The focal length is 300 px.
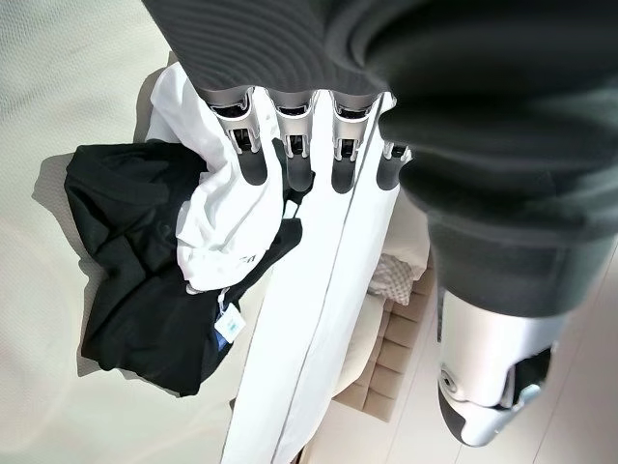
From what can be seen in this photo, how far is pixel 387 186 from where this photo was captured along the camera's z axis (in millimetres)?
166

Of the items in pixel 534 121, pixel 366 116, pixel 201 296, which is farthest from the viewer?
pixel 201 296

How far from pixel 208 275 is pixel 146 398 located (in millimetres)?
239

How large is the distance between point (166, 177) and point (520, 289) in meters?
0.383

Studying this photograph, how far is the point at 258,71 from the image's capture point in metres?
0.081

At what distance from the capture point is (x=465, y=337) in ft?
0.248

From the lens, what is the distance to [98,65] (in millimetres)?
307

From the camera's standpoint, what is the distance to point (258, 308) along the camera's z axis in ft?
2.237

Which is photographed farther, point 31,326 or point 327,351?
point 327,351

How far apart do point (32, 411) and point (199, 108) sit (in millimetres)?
401

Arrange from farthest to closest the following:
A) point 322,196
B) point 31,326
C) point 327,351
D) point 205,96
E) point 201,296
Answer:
point 327,351 → point 322,196 → point 201,296 → point 31,326 → point 205,96

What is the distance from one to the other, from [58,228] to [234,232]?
0.181 meters

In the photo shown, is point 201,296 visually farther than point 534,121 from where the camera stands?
Yes

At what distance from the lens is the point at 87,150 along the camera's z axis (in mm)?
313

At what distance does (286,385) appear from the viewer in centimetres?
101.7

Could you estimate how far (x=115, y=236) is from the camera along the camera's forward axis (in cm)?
34.5

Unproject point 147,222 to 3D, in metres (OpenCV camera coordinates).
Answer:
(-0.199, -0.034, 0.357)

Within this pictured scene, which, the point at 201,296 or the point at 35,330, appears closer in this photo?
the point at 35,330

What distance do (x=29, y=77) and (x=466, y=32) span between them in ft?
1.307

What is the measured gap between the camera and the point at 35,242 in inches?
12.33

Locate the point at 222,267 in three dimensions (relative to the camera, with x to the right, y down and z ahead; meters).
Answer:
(-0.129, 0.021, 0.412)

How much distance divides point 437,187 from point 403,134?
0.042ft

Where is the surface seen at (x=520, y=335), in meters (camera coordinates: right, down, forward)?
(0.044, 0.018, 0.067)
